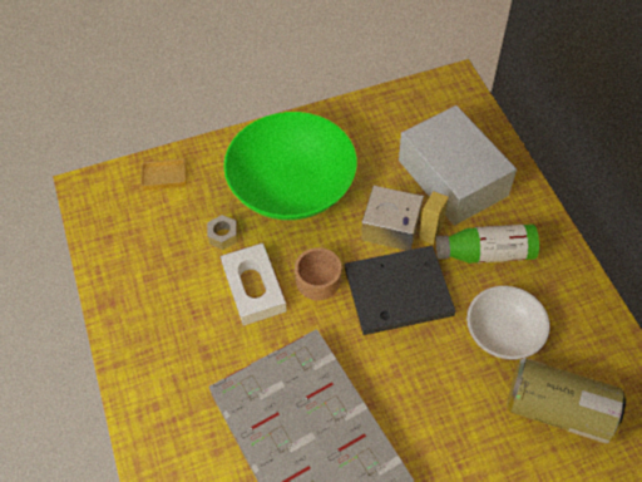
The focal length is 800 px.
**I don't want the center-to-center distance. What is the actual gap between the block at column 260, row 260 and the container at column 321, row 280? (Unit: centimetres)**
About 2.5 centimetres

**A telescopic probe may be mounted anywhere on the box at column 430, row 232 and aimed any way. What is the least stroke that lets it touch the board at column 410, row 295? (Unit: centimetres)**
About 0.9 centimetres

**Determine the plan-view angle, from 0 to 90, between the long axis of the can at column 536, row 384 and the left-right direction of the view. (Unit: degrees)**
About 20°

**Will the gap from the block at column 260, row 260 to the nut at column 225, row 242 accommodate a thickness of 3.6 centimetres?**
Nope

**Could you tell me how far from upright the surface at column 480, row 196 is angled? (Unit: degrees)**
About 1°

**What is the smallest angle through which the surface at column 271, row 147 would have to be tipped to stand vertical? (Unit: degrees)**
About 48°

